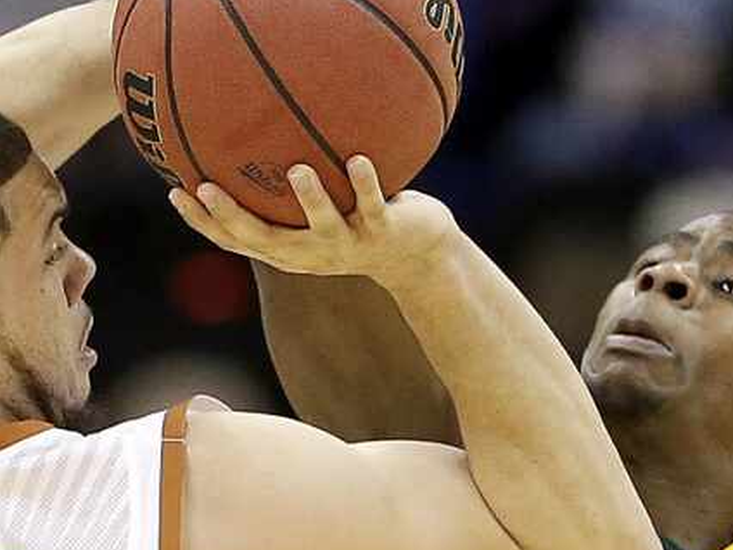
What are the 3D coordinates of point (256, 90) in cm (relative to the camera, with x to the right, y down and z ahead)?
(-16, -28, 735)

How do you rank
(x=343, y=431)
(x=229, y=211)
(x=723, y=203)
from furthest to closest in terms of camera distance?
(x=723, y=203) > (x=343, y=431) > (x=229, y=211)

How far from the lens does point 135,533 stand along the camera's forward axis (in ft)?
24.2

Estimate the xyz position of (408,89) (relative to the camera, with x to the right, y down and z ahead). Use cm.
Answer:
(6, -28, 748)

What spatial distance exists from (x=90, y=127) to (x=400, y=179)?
1.95 m

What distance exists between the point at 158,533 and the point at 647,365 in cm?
244

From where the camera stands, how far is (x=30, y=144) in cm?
810

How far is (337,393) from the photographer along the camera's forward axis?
9307 mm

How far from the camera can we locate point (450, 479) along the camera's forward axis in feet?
24.2

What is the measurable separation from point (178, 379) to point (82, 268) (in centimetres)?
1016

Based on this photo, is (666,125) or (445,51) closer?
(445,51)

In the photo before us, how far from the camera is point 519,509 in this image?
7236 mm

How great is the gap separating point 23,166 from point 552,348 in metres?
1.04

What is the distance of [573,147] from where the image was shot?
64.5 ft

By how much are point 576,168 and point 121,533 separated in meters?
11.7

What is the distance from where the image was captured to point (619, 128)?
1948 centimetres

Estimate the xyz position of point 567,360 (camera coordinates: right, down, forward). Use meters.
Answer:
(0.31, 0.13, 7.45)

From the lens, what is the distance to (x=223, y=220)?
7269 mm

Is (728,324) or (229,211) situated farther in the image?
(728,324)

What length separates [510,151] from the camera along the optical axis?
20.5 metres

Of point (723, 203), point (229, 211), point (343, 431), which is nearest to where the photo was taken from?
point (229, 211)

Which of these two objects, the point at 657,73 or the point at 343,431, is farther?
the point at 657,73

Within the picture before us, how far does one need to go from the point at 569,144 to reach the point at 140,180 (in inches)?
79.3
